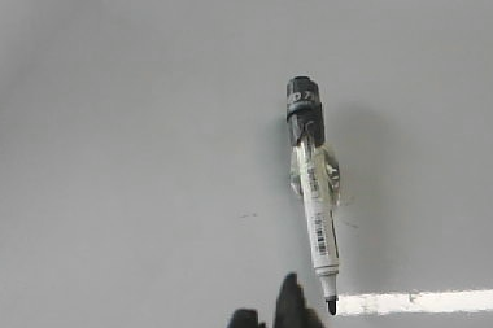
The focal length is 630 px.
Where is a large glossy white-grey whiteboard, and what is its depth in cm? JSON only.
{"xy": [82, 201], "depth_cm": 38.0}
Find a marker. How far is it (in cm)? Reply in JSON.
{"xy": [315, 166], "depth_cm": 35.1}
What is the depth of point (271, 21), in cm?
40.5
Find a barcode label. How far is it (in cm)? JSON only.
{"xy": [318, 217], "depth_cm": 34.8}
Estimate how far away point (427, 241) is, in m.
0.37
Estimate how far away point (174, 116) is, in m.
0.39
